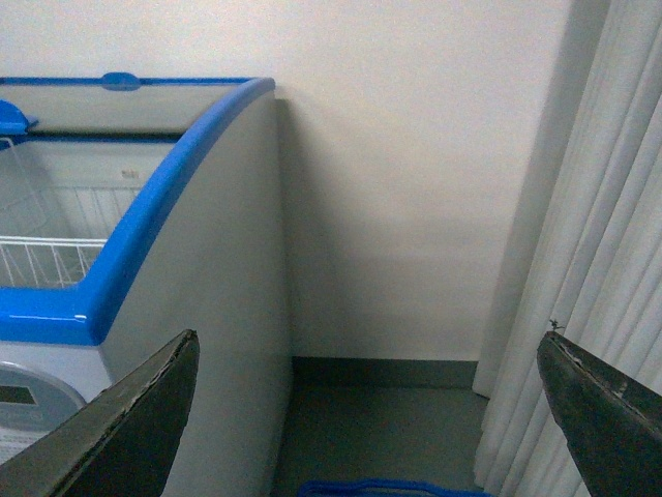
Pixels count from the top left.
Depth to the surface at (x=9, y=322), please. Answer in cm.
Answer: about 24.1 centimeters
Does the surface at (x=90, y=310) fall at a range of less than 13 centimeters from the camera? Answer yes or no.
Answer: no
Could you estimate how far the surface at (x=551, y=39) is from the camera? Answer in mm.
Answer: about 619 millimeters
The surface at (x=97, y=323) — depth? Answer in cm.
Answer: about 24.0 centimeters
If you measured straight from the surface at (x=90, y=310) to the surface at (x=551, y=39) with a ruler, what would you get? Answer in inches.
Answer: about 27.8 inches
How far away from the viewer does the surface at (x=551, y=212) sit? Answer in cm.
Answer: about 62.4 centimeters
